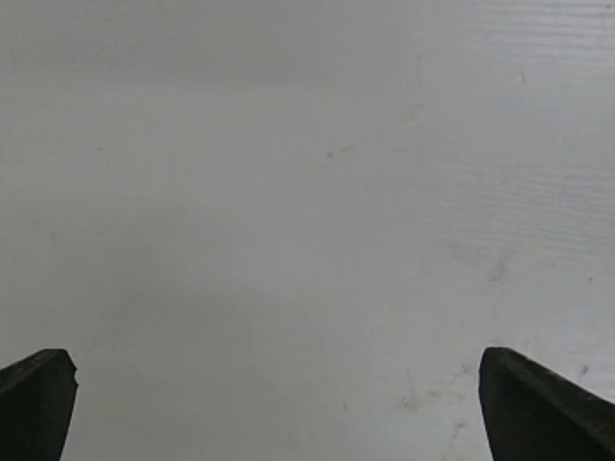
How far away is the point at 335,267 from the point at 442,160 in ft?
0.231

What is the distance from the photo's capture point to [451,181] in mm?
320

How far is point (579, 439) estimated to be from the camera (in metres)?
0.095

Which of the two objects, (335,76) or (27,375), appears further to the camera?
(335,76)

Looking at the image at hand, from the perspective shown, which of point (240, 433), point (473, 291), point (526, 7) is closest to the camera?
point (526, 7)

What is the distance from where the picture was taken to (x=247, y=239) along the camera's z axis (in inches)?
13.13

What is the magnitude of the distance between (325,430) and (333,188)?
123 millimetres

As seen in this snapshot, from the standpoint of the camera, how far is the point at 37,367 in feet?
0.430

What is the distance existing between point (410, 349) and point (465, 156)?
3.76 inches

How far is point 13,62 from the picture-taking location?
0.332 m

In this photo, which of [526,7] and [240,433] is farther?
[240,433]

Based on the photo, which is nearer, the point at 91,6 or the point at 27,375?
the point at 27,375

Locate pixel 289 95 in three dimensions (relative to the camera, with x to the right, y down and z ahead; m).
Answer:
(-0.008, -0.061, 0.321)

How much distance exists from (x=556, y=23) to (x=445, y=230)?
10.1 centimetres

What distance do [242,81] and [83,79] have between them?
77 mm

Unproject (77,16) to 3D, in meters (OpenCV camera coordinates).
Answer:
(-0.107, -0.099, 0.325)

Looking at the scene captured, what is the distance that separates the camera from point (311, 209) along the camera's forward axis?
32.8 centimetres

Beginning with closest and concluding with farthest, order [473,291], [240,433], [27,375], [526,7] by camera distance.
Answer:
[27,375]
[526,7]
[473,291]
[240,433]

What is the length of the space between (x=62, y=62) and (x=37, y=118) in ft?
0.097

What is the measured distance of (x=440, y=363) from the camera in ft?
1.094

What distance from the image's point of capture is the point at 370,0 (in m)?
0.312

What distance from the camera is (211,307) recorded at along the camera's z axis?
0.341 metres

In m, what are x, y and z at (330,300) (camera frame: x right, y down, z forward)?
(0.011, 0.035, 0.334)
